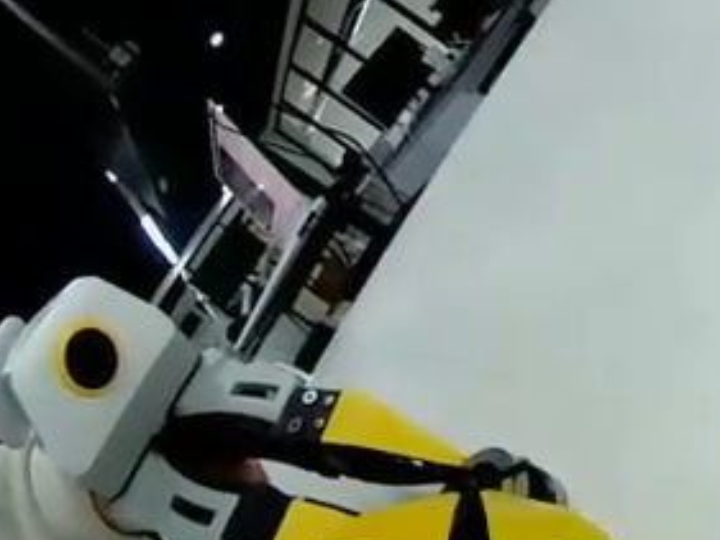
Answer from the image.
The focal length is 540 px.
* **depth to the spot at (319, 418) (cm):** 17
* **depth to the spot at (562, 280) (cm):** 21
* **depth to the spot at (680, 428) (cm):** 11
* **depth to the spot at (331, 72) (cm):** 527
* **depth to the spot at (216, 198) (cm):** 600
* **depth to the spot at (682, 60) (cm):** 22
